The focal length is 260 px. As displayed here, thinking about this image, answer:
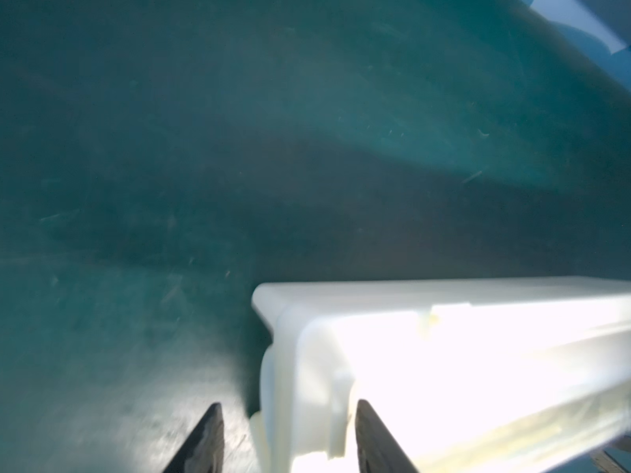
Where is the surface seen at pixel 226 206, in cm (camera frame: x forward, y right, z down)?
(13.9, -4.8, -1.5)

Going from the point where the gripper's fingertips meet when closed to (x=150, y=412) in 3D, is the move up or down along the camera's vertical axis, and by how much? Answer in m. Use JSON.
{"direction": "down", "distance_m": 0.034}

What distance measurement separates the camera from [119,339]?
122 millimetres

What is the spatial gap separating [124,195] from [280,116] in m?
0.089

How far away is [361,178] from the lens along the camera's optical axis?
0.569 ft

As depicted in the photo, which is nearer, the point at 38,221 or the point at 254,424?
the point at 38,221

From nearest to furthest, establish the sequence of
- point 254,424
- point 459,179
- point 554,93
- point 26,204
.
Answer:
point 26,204 < point 254,424 < point 459,179 < point 554,93

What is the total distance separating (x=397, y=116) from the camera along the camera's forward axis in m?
0.182

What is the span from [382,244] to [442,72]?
0.119 m

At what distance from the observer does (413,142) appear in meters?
0.189

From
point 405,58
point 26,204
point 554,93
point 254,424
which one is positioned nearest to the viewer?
point 26,204

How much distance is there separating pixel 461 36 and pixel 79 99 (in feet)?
0.775

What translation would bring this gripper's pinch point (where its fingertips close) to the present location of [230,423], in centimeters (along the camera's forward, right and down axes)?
(5.7, -4.2, 5.0)

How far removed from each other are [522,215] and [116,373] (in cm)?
31.4

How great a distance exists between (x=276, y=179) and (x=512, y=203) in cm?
20.7

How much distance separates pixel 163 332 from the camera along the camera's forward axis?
5.12 inches

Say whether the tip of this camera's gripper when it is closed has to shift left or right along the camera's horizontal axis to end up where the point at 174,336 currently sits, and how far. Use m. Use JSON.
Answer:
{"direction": "left", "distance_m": 0.066}

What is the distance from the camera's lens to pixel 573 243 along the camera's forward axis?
11.24 inches

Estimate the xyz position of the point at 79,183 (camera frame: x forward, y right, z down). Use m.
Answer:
(0.111, -0.107, -0.023)

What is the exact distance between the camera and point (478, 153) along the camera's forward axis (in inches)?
8.55

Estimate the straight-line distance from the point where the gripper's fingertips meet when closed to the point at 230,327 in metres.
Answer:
0.065

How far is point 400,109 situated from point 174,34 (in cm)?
13.7

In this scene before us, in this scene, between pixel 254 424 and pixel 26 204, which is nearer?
pixel 26 204

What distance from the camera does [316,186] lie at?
0.160 meters

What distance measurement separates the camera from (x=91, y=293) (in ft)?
0.378

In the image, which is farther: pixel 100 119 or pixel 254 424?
pixel 254 424

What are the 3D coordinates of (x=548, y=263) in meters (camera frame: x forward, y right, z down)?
(0.270, 0.216, 0.024)
